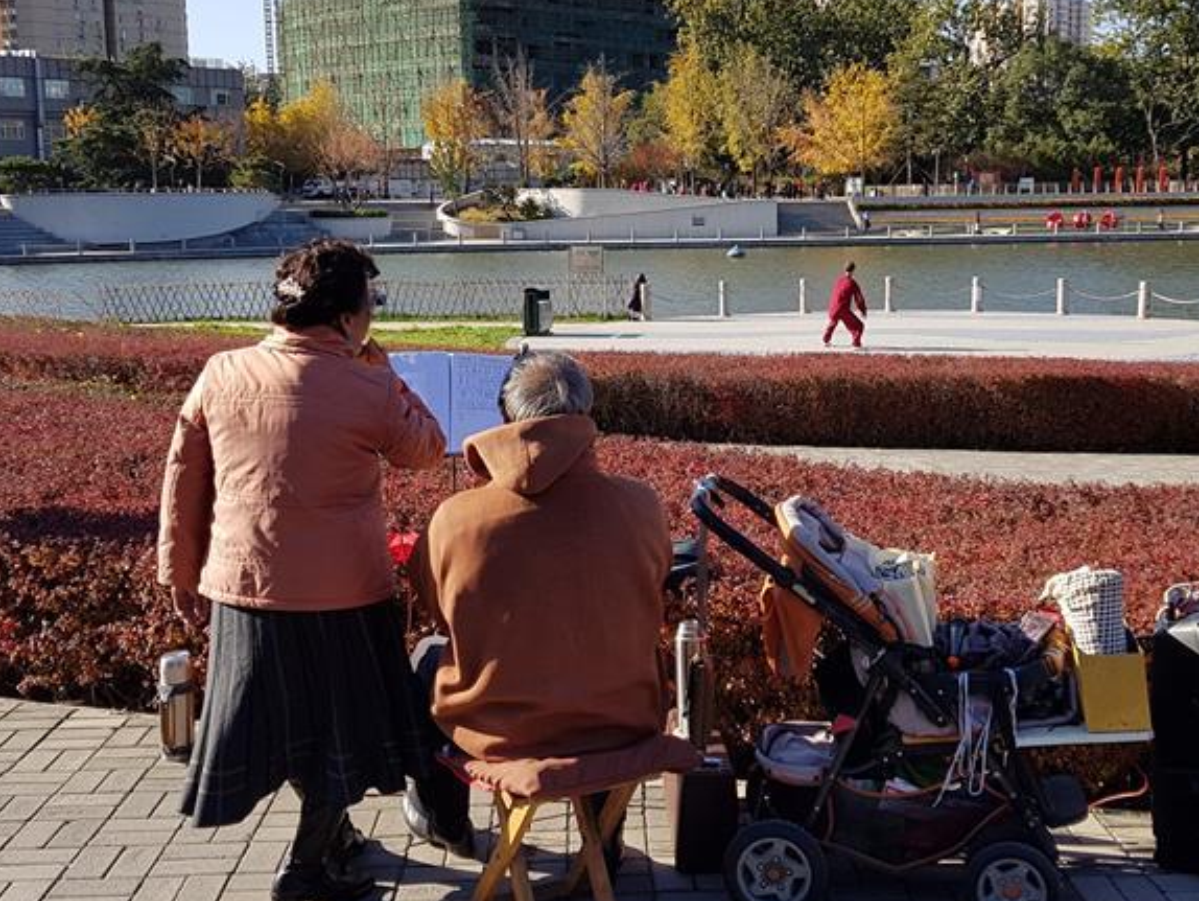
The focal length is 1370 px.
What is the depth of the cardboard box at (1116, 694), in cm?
377.0
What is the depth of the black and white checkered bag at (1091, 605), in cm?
378.1
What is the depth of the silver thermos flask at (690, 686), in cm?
391.2
